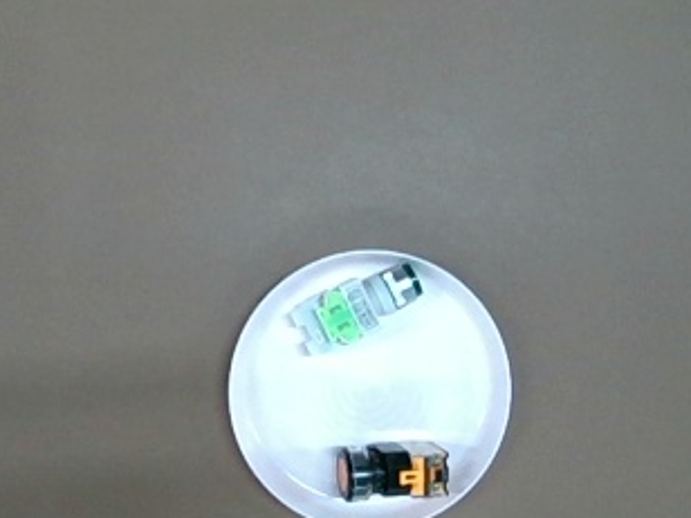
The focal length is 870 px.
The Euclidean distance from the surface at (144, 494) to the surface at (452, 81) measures 13.5 inches.
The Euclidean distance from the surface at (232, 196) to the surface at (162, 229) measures 2.0 inches.
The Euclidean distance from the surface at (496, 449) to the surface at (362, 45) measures 11.0 inches.
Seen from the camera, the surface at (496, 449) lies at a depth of 22.5 inches.
